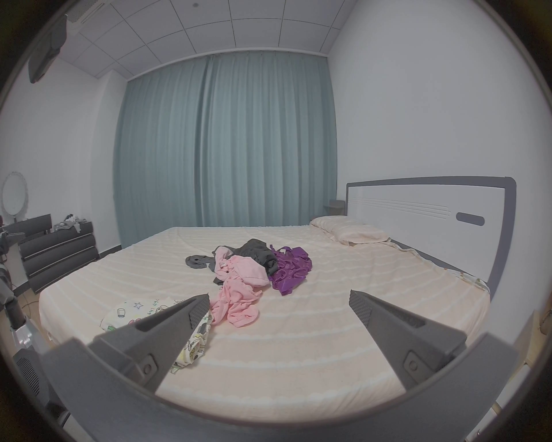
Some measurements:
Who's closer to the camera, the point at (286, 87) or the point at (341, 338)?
point at (341, 338)
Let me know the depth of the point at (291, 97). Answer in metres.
1.57
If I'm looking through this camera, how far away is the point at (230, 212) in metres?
1.79
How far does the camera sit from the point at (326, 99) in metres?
1.62
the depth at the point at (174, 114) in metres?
1.49
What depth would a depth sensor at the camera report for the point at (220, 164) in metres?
1.68
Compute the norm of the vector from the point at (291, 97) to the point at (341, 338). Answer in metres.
2.29
